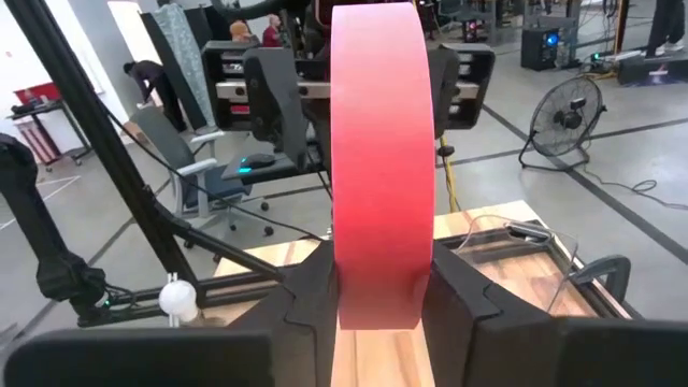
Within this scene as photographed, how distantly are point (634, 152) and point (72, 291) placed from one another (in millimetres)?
3254

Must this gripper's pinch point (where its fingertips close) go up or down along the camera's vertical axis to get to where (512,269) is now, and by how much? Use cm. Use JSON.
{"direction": "down", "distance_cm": 12.1}

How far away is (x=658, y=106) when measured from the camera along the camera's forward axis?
118.31 inches

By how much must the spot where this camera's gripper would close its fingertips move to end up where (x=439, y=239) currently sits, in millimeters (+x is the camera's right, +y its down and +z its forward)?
(206, 76, 657)

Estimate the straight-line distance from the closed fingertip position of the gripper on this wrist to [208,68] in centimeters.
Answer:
16.6

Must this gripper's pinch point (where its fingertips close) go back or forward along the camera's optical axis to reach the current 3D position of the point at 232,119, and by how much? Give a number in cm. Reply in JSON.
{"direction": "forward", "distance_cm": 12.7}

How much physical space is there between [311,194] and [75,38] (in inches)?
175.27

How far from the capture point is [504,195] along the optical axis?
93.85 inches

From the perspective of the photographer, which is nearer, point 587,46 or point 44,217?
point 44,217

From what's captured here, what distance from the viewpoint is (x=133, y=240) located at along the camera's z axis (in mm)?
2903

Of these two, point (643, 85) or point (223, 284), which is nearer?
point (223, 284)

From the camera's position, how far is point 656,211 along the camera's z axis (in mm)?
1939

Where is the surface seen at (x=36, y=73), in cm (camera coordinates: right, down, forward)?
(-435.6, -175.1, 494.0)

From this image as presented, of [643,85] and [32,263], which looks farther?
[643,85]

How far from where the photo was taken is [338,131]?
0.262 ft

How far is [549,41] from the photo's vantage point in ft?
14.548

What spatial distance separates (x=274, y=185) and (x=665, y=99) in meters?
3.603

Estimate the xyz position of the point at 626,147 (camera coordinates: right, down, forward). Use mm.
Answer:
(2127, -359, 2568)

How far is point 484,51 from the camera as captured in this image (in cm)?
21.9

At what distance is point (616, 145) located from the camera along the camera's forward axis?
2625 mm

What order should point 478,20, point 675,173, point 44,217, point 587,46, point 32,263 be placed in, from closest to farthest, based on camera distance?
1. point 44,217
2. point 675,173
3. point 32,263
4. point 587,46
5. point 478,20

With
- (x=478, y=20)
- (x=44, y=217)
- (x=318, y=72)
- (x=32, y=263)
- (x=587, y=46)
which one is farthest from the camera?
(x=478, y=20)

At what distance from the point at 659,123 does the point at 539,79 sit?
69.71 inches

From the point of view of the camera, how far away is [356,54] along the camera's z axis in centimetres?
8.7

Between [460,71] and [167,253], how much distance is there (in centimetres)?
61.9

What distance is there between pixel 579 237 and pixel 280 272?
1.864 metres

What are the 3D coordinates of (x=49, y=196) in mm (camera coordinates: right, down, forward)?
(-3610, 2, 4286)
